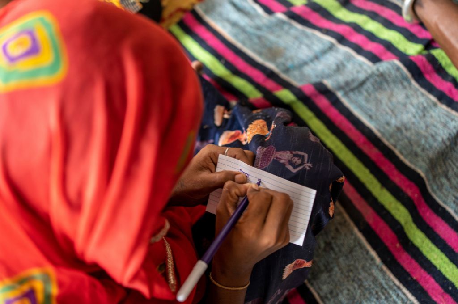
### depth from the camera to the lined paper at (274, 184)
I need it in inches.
25.6 inches

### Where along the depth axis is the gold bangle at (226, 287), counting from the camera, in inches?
25.0 inches

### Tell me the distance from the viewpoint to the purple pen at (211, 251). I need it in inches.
23.0 inches

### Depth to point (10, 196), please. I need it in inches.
19.3 inches

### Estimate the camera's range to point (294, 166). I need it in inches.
26.6 inches

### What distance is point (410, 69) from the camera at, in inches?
35.6 inches

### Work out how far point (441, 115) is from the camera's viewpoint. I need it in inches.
34.1 inches

